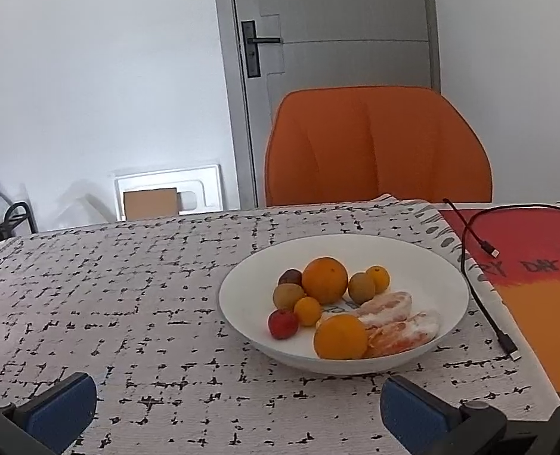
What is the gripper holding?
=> The gripper isn't holding anything.
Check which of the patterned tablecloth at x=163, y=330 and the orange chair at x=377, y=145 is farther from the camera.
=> the orange chair
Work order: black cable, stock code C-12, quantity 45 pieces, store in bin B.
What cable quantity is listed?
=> 45 pieces
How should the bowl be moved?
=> Keep it level, lift gently
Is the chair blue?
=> No, the chair is orange.
